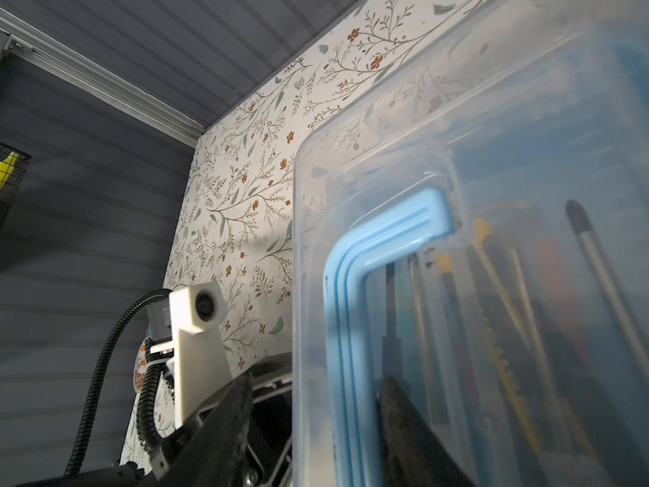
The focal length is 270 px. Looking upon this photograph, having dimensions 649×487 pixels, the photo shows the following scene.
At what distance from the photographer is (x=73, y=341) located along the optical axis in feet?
1.729

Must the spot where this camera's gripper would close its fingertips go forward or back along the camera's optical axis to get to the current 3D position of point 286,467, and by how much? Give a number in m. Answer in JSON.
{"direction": "forward", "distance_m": 0.057}

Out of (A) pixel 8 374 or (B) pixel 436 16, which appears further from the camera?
(A) pixel 8 374

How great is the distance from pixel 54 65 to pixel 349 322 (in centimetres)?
77.9

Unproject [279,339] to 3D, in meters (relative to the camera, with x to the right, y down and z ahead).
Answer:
(-0.052, 0.102, 0.309)

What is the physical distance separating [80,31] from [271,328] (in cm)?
62.8

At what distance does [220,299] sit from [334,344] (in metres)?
0.135

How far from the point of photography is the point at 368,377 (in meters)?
0.099

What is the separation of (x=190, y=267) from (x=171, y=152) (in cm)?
34.3

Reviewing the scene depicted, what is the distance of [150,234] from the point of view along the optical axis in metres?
0.645

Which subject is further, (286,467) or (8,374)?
(8,374)

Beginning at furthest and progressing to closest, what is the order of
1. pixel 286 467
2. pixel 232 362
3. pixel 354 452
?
pixel 232 362, pixel 286 467, pixel 354 452

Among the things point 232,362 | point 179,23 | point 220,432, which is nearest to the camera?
point 220,432

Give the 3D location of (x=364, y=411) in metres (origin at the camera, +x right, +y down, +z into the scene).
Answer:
(0.013, 0.053, 0.094)

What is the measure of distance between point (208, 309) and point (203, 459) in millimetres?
151

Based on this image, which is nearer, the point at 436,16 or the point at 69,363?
the point at 436,16

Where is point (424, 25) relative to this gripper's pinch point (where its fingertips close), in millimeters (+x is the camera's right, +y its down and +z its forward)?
(106, -256, 181)

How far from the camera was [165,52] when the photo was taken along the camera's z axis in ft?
1.680

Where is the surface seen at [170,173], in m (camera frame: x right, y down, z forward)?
(-0.399, -0.169, 0.689)

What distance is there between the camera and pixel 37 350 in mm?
489

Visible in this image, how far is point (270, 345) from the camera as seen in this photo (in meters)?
0.317

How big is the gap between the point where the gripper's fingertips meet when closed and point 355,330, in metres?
0.026

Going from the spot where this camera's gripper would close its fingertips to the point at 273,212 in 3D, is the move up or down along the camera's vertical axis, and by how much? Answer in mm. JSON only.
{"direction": "up", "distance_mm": 90}

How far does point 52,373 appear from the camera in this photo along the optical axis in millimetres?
502

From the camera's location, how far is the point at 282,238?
352 millimetres

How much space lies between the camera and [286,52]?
490 mm

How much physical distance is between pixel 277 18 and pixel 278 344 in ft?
1.534
